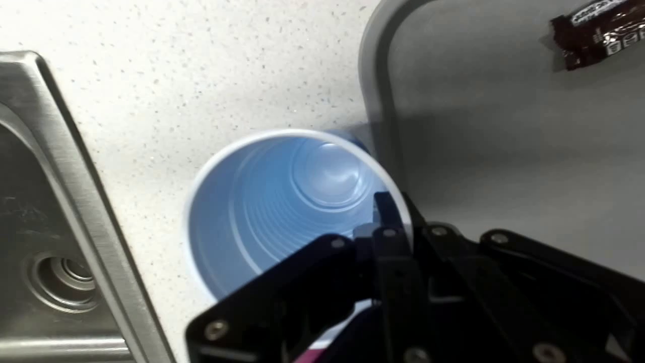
Does the camera see point [535, 249] at a greater distance than point [107, 97]? No
Next: point [598, 33] or point [414, 182], which is closer to the camera? Point [598, 33] is closest.
Estimate how far point [450, 91] lies from point [535, 249] in the physical scene. Round it. I'd say 17 cm.
Depth reading at point [450, 91]? Round it. Somewhere near 26 cm.
distance from camera to point [398, 216]? Round it. Close to 14 cm.
Can you tell how far point [31, 320] is from the camera? Round it. About 58 cm.
